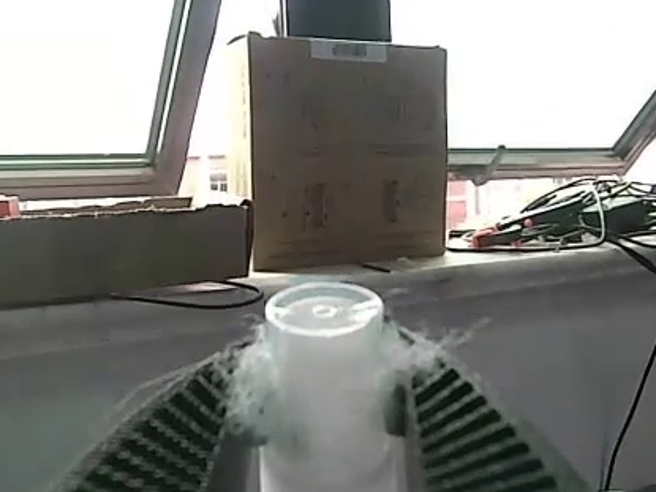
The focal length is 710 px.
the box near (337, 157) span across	20 centimetres
